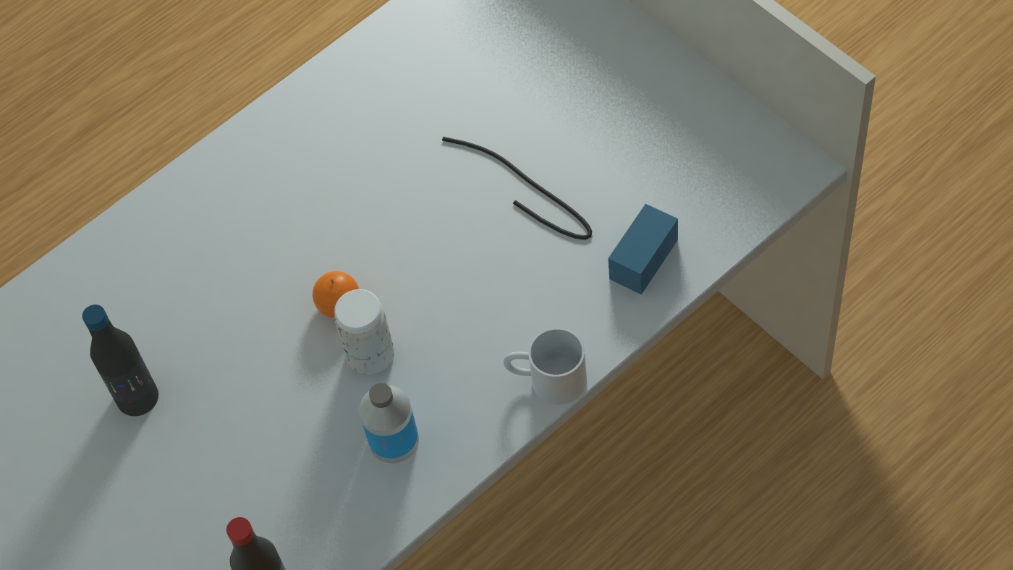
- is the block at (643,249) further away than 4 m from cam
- No
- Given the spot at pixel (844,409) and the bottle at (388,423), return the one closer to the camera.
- Looks like the bottle at (388,423).
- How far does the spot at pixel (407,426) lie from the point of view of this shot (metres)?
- 2.45 m.
